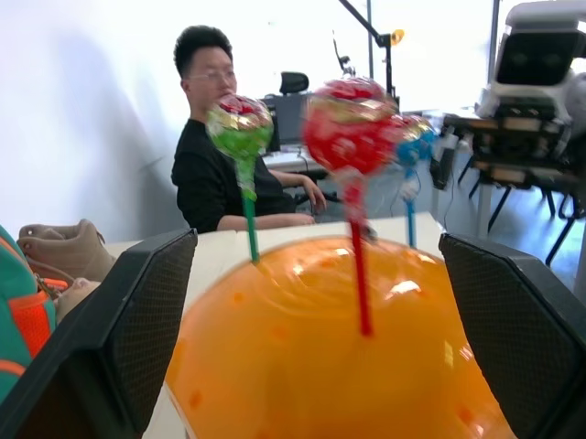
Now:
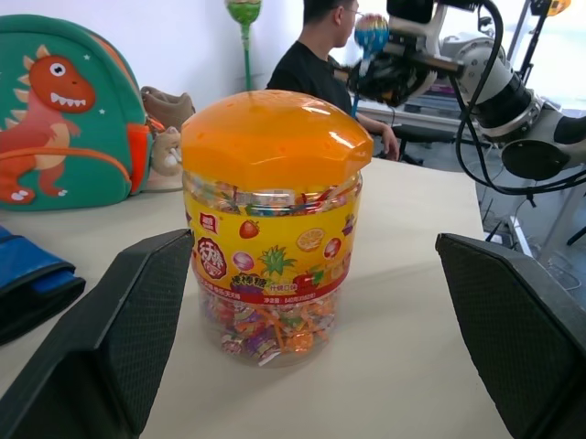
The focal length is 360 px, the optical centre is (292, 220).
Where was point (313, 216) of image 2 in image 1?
out of view
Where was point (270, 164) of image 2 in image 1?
out of view
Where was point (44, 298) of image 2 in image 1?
out of view
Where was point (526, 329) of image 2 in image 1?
on the gripper
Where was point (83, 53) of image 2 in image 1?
out of view
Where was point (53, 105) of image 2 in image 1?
out of view
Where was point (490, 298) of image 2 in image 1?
on the gripper
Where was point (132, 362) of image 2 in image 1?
on the gripper
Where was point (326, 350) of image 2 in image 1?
out of view
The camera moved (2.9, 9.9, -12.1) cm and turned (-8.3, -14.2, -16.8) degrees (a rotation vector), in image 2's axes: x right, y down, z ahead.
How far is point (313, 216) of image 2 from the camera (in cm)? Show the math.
Same point in image 1: out of view, so can't triangulate
Depth by eye ≈ 23.1 cm
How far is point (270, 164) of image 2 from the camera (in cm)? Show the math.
Same point in image 1: out of view, so can't triangulate
Depth by eye ≈ 21.3 cm
